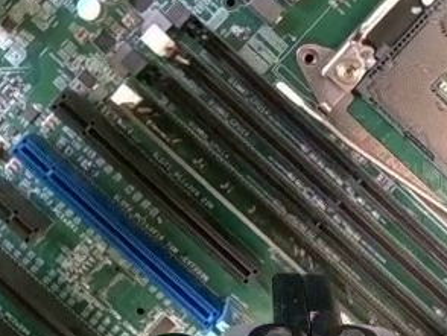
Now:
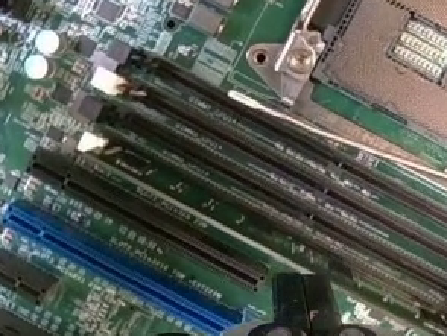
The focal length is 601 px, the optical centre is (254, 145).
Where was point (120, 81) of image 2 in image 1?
[170, 44]
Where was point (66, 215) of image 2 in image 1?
[76, 161]
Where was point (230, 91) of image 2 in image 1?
[271, 83]
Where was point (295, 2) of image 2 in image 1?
[357, 13]
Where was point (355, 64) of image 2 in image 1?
[399, 88]
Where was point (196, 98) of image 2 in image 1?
[237, 80]
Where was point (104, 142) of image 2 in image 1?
[138, 99]
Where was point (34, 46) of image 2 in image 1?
out of view
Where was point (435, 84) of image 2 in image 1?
out of view
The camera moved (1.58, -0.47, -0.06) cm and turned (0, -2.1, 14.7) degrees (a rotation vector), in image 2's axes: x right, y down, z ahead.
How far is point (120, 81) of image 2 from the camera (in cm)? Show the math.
Match in image 1: (170, 44)
Lens distortion: small
Without the rotation = (170, 44) rotated by (0, 2.1, -14.7) degrees = (169, 66)
Parallax in x = 169 − 120 = 49 px
Pixels from centre = 169 − 254 = -85 px
Depth = (focal length × move right − pixels from centre × move ahead) / parallax = (601 × 1.58 − (-85) × (-0.06)) / 49 = (949.58 − 5.1) / 49 = 944.48 / 49 = 19.3 cm
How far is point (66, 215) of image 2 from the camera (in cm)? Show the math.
Match in image 1: (76, 161)
Lens distortion: small
Without the rotation = (76, 161) rotated by (0, 2.1, -14.7) degrees = (109, 202)
Parallax in x = 109 − 66 = 43 px
Pixels from centre = 109 − 254 = -145 px
Depth = (focal length × move right − pixels from centre × move ahead) / parallax = (601 × 1.58 − (-145) × (-0.06)) / 43 = (949.58 − 8.7) / 43 = 940.88 / 43 = 21.9 cm
